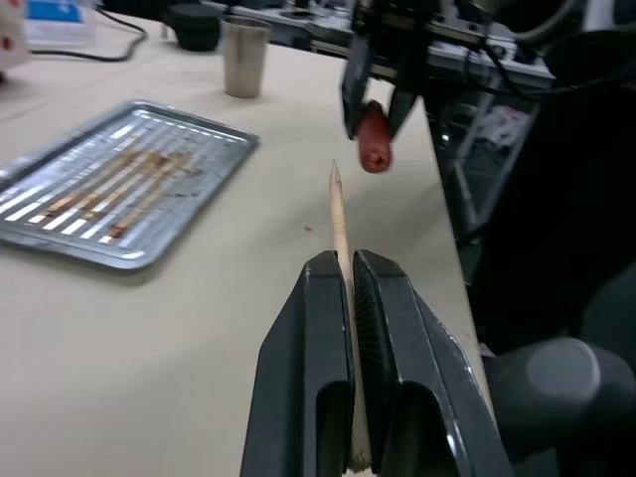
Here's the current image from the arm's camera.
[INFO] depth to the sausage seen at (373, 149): 21 cm
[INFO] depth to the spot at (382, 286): 7 cm
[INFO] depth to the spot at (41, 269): 22 cm
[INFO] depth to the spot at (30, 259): 23 cm
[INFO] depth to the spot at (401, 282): 8 cm
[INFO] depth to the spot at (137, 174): 31 cm
